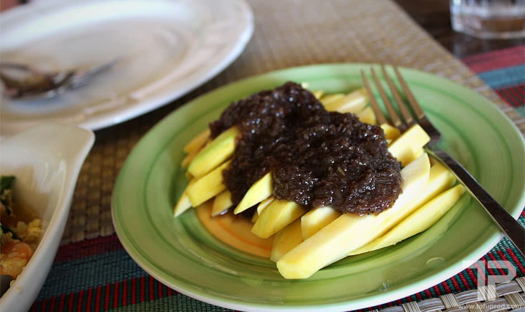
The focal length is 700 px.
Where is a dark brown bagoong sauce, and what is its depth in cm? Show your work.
Pixel: (309, 152)
Edge pixels: (215, 120), (401, 189)
Size in pixels = sqrt((401 - 215)^2 + (189 - 120)^2) = 198 px
Real size ≈ 10.6 cm
Depth = focal length * real size / size in pixels = 700 * 10.6 / 198 = 37.5 cm
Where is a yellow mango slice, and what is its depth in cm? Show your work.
Pixel: (350, 229)
Edge pixels: (283, 276), (429, 172)
Size in pixels = sqrt((429 - 283)^2 + (276 - 172)^2) = 179 px
Real size ≈ 8.5 cm
Depth = focal length * real size / size in pixels = 700 * 8.5 / 179 = 33.2 cm
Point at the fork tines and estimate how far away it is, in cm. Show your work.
Pixel: (396, 98)
Edge pixels: (370, 67), (411, 124)
Size in pixels = sqrt((411 - 370)^2 + (124 - 67)^2) = 70 px
Real size ≈ 4.3 cm
Depth = focal length * real size / size in pixels = 700 * 4.3 / 70 = 43.0 cm
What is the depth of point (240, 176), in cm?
39.4
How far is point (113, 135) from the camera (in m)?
0.49
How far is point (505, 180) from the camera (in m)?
0.35
